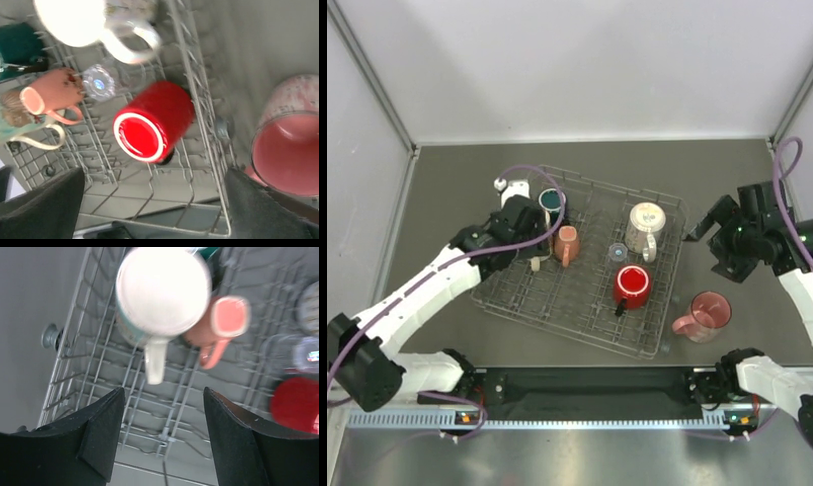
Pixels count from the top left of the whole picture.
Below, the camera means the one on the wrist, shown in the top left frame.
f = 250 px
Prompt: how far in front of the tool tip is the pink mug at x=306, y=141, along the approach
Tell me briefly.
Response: Close to 11.5 centimeters.

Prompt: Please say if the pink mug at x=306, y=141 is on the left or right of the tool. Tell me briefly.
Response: Right for the pink mug at x=306, y=141.

